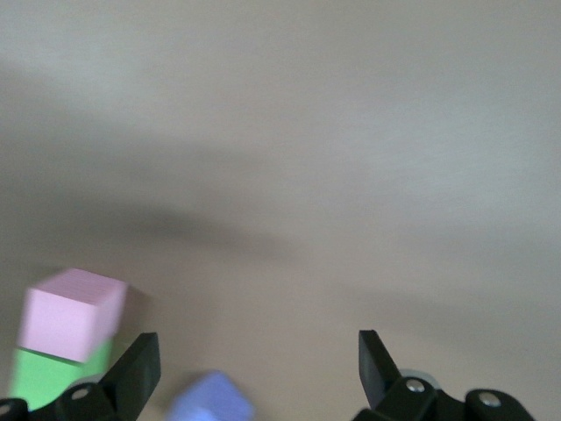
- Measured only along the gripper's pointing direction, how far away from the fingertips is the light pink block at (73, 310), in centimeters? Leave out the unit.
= 12.9
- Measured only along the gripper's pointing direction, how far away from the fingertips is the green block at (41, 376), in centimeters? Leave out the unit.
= 12.9
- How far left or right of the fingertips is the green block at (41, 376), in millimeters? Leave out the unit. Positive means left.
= 204
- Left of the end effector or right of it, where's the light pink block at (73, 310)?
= left
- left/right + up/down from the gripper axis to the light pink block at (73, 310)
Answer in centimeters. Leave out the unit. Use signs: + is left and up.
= (17.2, -4.2)
